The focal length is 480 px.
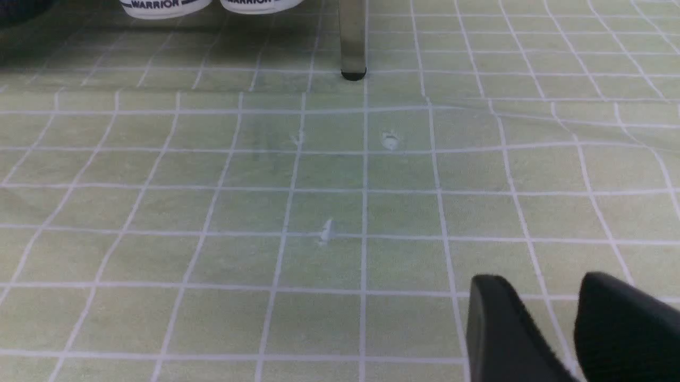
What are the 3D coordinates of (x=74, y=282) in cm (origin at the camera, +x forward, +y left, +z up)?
(27.3, 15.0, -5.0)

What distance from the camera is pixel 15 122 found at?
0.382m

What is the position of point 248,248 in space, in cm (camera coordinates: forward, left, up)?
(28.3, 5.4, -3.1)

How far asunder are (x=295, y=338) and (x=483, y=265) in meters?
0.108

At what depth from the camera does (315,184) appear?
0.316 metres

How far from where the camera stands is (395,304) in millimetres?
249

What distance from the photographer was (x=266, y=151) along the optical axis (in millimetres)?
342

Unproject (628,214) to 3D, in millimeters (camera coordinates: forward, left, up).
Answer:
(282, -168, -11)

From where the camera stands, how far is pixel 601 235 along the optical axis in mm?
271

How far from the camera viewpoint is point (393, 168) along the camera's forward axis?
0.322 meters

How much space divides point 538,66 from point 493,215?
0.621 ft

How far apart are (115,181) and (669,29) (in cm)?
49.8

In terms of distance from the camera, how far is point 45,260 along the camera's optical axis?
285 millimetres

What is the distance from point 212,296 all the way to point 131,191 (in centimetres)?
10.9

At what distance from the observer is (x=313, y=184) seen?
317mm

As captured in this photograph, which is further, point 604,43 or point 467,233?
point 604,43

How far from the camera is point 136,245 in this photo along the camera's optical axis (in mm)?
290

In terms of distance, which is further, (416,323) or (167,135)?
(167,135)

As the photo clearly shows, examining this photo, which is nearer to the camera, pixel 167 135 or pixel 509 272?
pixel 509 272

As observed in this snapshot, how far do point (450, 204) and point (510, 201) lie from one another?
0.036 meters
